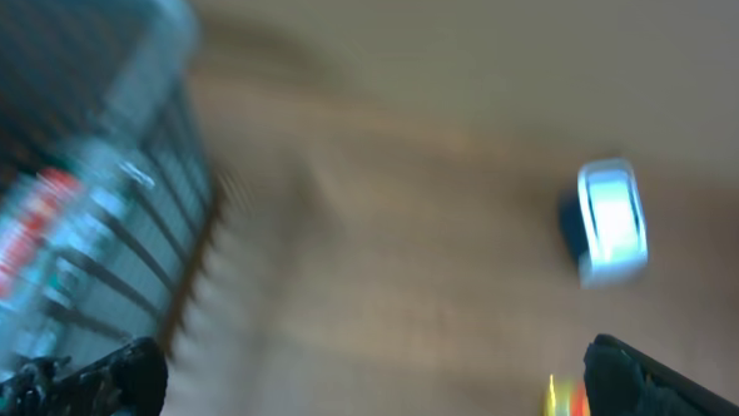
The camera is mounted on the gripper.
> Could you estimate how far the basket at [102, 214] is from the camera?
30.3 cm
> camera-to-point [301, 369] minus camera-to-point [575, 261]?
-9.2 cm
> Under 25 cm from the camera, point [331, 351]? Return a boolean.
false
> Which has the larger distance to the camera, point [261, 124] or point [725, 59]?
point [261, 124]
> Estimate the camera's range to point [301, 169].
62.0 cm
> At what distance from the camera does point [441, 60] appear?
57.5 cm
